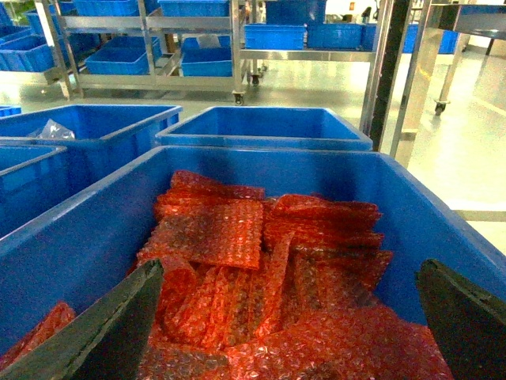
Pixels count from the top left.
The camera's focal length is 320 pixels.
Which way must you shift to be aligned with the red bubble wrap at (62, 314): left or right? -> I'd say left.
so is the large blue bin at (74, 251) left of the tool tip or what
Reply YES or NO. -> YES
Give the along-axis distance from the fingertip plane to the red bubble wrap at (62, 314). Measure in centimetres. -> 8.4 centimetres along the approach axis.
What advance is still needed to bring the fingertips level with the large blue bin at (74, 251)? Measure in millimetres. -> About 135 millimetres.
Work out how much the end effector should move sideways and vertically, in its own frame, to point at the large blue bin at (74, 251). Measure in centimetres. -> Go 17.1 centimetres left and 10.9 centimetres down.
